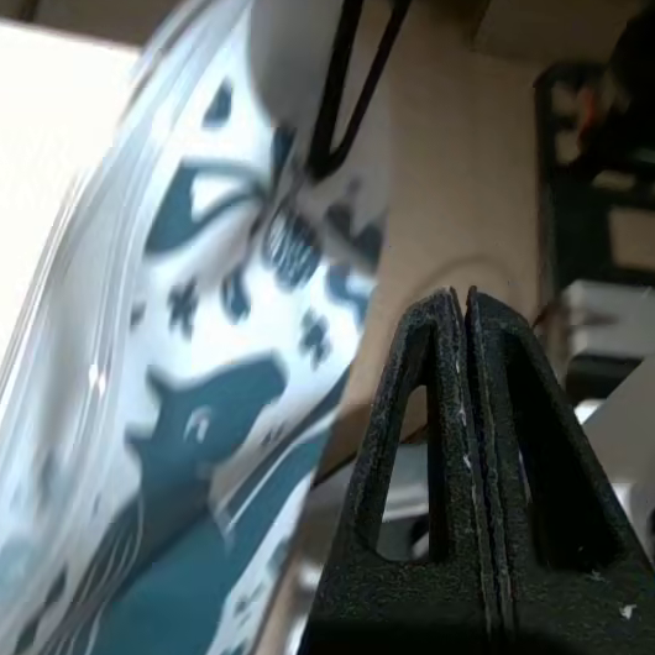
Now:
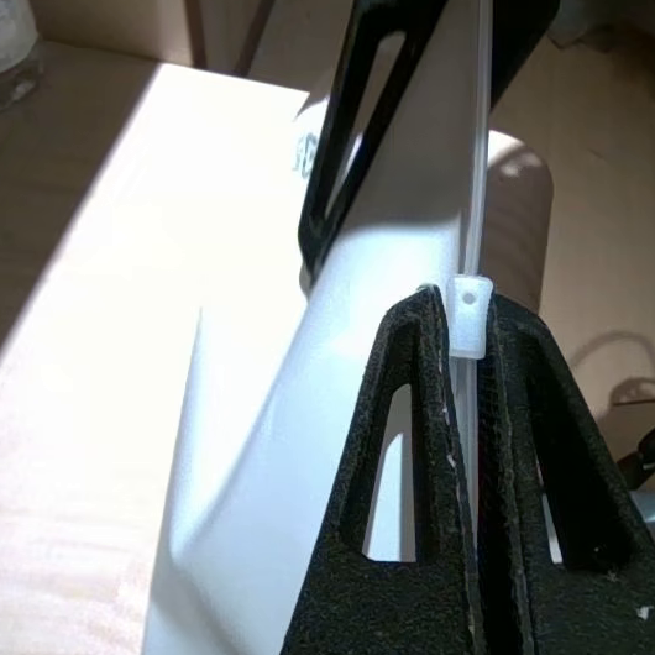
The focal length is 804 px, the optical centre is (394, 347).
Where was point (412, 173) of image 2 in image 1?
moved
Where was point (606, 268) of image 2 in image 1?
[425, 218]
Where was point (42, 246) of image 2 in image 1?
out of view
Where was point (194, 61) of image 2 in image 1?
out of view
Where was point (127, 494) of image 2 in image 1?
out of view
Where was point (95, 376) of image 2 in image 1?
out of view
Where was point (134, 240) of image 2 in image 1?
out of view
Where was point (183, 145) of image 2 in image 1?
out of view
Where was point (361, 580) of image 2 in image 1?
on the gripper
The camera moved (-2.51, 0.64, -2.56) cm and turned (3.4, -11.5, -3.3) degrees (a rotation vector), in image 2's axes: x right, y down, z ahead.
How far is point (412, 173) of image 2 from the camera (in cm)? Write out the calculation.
In image 1: it moved, so can't triangulate
Depth by eye ≈ 14.7 cm
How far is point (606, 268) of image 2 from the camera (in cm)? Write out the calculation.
In image 1: (425, 218)
Lens distortion: small
With the camera's turn undone = (425, 218) rotated by (-3.4, 11.5, 3.3) degrees = (595, 270)
Shift in x = 595 − 606 = -11 px
Pixels from centre = 595 − 394 = 201 px
Depth = (focal length × move right − pixels from centre × move ahead) / shift = (804 × (-2.51) − 201 × (-2.56)) / (-11) = (-2018.04 − (-514.56)) / (-11) = -1503.48 / (-11) = 136.7 cm
